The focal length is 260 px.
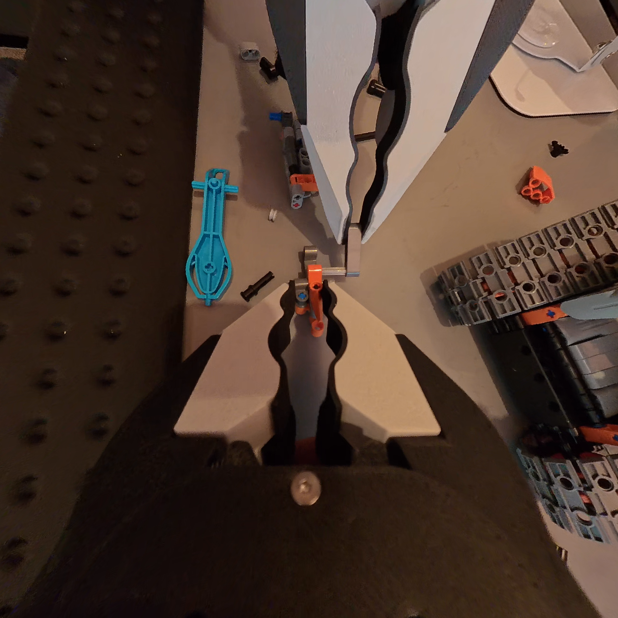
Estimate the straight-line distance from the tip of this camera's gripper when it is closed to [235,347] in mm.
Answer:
75

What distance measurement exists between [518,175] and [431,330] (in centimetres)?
17.9

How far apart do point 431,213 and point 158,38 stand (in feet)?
0.754

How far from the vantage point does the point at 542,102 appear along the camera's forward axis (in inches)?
10.37

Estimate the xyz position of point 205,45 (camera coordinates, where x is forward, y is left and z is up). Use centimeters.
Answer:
(20.9, 8.4, 21.2)

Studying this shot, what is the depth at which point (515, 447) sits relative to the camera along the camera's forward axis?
0.167m

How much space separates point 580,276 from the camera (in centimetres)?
13.2

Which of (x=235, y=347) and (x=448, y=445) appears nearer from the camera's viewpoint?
(x=448, y=445)

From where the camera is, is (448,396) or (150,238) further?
(150,238)

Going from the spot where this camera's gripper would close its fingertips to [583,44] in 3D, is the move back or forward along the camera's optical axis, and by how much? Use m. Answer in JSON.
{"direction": "forward", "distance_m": 0.152}

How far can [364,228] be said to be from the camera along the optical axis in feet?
0.476

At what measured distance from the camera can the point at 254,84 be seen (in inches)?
8.19

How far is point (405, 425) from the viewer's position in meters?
0.065

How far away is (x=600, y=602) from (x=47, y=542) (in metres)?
0.288

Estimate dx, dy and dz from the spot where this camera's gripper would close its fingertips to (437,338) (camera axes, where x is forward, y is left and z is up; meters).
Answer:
(0.026, -0.088, -0.035)

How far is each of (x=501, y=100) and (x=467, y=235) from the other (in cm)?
17.1

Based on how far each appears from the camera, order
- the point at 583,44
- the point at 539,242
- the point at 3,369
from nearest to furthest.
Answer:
the point at 3,369, the point at 539,242, the point at 583,44

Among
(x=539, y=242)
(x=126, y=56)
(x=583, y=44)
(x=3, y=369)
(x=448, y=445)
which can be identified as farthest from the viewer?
(x=583, y=44)

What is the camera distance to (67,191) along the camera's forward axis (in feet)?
0.456

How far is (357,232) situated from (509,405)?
6.06 inches

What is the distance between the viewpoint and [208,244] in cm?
16.1

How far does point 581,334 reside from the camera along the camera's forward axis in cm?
14.1

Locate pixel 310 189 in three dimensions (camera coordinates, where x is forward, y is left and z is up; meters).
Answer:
(0.179, -0.001, 0.083)

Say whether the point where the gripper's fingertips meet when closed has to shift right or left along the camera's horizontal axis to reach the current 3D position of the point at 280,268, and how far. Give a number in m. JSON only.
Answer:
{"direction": "left", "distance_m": 0.019}

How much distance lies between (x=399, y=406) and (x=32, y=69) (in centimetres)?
26.6

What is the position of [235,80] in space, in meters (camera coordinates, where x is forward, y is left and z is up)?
(0.206, 0.058, 0.182)

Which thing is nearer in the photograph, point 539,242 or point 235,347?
point 235,347
